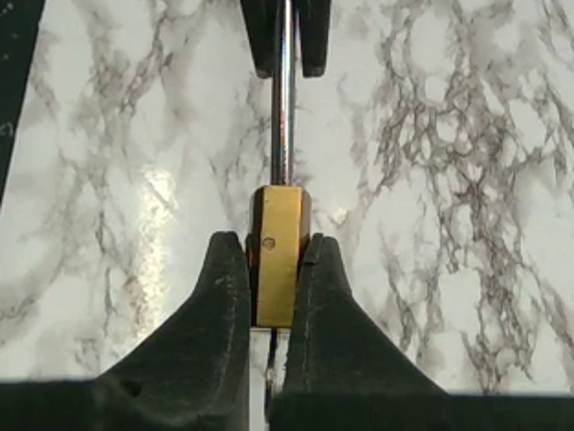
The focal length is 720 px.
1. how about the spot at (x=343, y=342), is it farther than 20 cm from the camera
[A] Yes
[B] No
[B] No
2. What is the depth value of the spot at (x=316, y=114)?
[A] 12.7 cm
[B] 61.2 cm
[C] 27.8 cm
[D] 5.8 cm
[B] 61.2 cm
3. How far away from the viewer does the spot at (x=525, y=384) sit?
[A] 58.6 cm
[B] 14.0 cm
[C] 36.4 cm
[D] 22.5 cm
[A] 58.6 cm
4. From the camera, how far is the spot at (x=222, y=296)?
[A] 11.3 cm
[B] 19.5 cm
[A] 11.3 cm
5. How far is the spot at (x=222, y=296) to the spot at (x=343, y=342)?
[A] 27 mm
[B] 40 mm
[A] 27 mm
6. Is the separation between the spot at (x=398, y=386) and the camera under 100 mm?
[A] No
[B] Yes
[B] Yes
